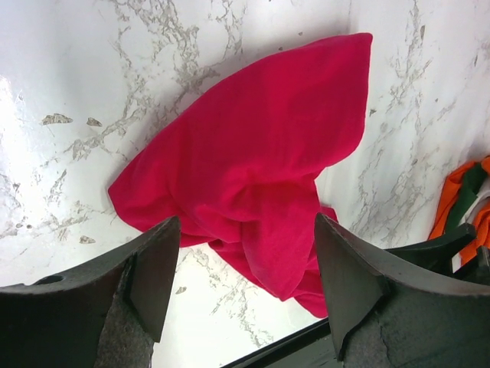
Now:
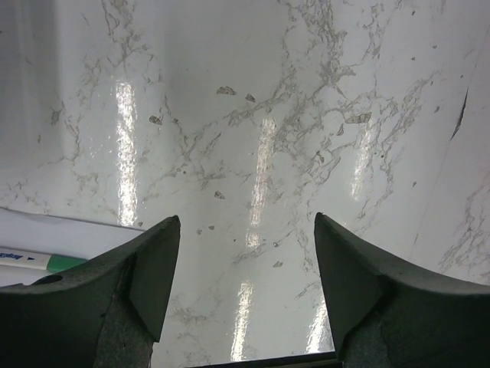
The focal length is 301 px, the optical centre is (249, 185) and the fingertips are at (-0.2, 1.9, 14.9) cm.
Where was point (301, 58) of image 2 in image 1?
[148, 64]
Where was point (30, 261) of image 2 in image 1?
out of view
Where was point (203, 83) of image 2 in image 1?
[17, 114]
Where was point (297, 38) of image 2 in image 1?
[137, 41]
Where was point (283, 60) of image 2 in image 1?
[125, 71]
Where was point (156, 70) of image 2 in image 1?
out of view
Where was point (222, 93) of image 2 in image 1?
[52, 123]
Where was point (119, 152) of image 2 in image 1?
out of view
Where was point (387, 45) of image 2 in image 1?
[248, 37]
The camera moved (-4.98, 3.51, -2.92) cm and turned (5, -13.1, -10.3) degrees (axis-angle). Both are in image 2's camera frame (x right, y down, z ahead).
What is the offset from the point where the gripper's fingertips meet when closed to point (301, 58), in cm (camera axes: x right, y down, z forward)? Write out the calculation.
Same point in image 1: (148, 64)
Lens distortion: small
With the camera's turn undone = (148, 64) rotated by (-5, 13.1, 10.3) degrees = (241, 89)
Disparity in x = 241 - 301 = -60 px
Pixels from centre = 241 - 249 = -8 px
Depth = (focal length * move right - pixels from centre * move ahead) / disparity = (301 * (-4.98) - (-8) * (-2.92)) / (-60) = (-1498.98 - 23.36) / (-60) = -1522.34 / (-60) = 25.4 cm
Right of the camera = (x - centre x) * depth / focal length = (301 - 249) * 25.4 / 301 = 4.4 cm
Down from the camera = (y - centre y) * depth / focal length = (58 - 185) * 25.4 / 301 = -10.7 cm
Offset = (right, down, depth) - fingertips = (4.4, -10.7, 25.4) - (-0.2, 1.9, 14.9) = (4.6, -12.6, 10.5) cm
Would closing now pinch that exact spot? no
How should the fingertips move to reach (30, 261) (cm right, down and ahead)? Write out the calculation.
Same point in image 1: out of view, so can't triangulate
Depth: about 25.0 cm
Right of the camera: about -18.5 cm
Down from the camera: about 6.4 cm
Offset = (right, down, depth) - fingertips = (-18.5, 6.4, 25.0) - (-0.2, 1.9, 14.9) = (-18.3, 4.5, 10.1) cm
Would closing now pinch that exact spot? no
